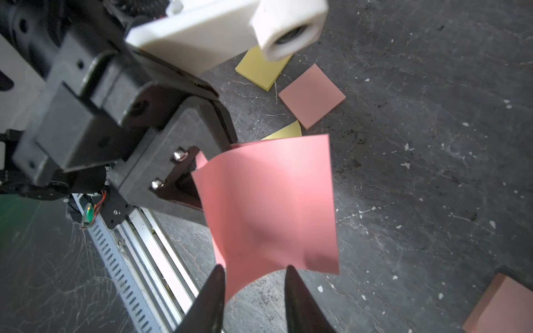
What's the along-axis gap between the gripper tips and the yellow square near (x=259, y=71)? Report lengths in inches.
12.0 inches.
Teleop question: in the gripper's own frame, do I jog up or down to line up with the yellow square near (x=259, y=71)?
Up.
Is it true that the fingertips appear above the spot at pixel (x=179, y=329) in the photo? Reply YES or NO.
YES.
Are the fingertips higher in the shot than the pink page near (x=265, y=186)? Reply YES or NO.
NO.
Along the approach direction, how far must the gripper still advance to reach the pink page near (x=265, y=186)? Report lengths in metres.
0.020 metres.
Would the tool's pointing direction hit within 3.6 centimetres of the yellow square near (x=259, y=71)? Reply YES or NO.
NO.
